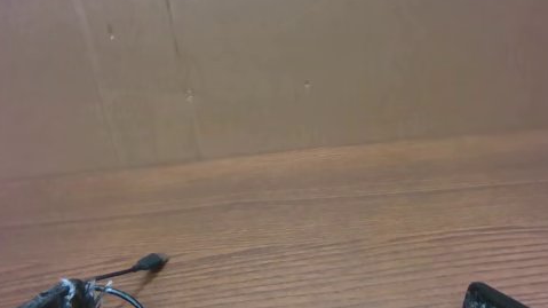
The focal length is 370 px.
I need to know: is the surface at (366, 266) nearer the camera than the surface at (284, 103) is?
Yes.
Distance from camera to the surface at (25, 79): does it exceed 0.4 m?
Yes.
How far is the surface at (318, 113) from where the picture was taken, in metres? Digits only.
0.620
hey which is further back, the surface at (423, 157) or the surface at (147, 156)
surface at (147, 156)
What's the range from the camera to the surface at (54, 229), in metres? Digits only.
0.506
